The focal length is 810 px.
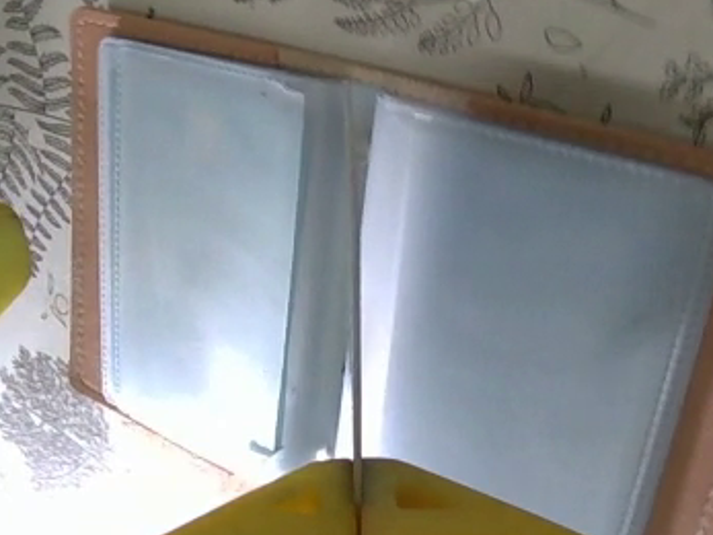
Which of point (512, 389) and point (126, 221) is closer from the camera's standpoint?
point (512, 389)

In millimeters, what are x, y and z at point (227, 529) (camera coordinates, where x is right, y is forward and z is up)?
(-12, 76, -24)

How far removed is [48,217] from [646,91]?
16.0 centimetres

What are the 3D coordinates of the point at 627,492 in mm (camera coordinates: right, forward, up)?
(46, 142, -38)

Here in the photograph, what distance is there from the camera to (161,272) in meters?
0.18

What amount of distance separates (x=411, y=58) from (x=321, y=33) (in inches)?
0.80

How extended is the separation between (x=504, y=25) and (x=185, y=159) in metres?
0.07

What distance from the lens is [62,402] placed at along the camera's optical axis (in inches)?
9.52

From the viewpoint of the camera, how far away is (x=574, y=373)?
139mm

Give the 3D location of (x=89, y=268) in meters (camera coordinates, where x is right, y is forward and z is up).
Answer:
(-0.068, 0.204, 0.000)

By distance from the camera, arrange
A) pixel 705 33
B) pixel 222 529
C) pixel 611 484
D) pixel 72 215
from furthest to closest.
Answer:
pixel 72 215 → pixel 611 484 → pixel 705 33 → pixel 222 529

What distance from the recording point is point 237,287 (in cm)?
17.2

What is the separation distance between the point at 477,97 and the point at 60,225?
0.422 feet

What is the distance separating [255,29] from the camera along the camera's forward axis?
16.3cm

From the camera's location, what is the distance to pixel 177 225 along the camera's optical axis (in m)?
0.18

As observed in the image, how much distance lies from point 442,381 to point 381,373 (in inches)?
0.52

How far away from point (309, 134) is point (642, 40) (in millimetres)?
61

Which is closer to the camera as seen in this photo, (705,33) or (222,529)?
(222,529)

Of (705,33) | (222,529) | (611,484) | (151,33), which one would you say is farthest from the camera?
(151,33)

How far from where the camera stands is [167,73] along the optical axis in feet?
0.54

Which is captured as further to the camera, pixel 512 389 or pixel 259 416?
pixel 259 416

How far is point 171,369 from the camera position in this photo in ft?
0.63

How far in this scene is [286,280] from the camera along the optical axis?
6.50 inches
